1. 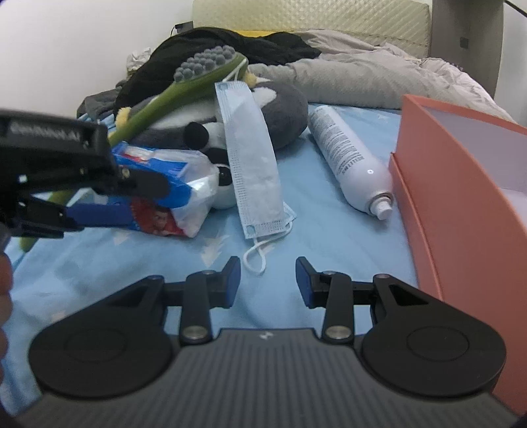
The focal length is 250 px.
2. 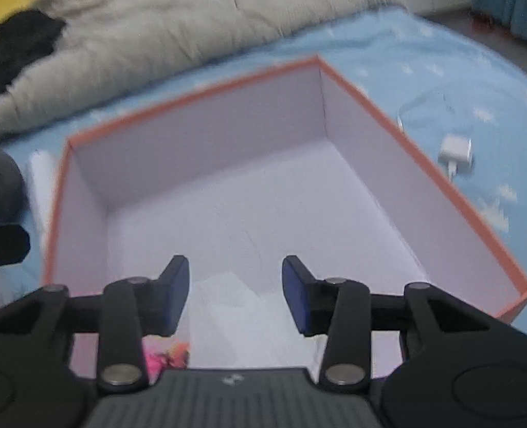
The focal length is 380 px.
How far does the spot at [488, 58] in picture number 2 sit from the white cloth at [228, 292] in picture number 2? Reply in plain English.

Straight-line distance, the white cloth at [228, 292] in picture number 2 to the spot at [488, 58] in picture number 2: 607 mm.

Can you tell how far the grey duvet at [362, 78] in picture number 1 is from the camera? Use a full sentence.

The scene depth at the grey duvet at [362, 78] in picture number 1 is 479 mm.

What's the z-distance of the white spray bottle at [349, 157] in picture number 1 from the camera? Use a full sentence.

The camera sees the white spray bottle at [349, 157] in picture number 1 at a depth of 269 mm.

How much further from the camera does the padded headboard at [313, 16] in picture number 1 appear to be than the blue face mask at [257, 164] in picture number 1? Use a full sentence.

Relative to the camera, the padded headboard at [313, 16] in picture number 1 is deeper than the blue face mask at [257, 164] in picture number 1 by 1127 mm.

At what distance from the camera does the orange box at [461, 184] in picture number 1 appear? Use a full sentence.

The distance from the camera to the orange box at [461, 184] in picture number 1 is 134 mm.

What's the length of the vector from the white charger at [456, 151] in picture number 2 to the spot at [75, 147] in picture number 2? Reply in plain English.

Straight-line distance, the white charger at [456, 151] in picture number 2 to the spot at [75, 147] in picture number 2: 446 mm.

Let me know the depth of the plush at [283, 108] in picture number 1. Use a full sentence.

The plush at [283, 108] in picture number 1 appears at a camera distance of 323 mm.

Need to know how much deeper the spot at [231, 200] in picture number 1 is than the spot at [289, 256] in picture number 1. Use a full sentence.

The distance from the camera to the spot at [231, 200] in picture number 1 minus the distance to the spot at [289, 256] in picture number 1 comes out to 40 mm.

